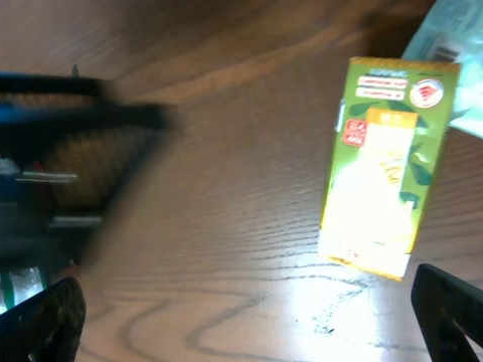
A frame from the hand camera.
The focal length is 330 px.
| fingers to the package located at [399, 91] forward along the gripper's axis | 4.3 inches. |
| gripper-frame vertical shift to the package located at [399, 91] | 1.6 inches up. |
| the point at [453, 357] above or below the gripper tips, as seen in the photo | Below. |
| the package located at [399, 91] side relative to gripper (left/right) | Right. |
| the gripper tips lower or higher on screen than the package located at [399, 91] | Lower. |
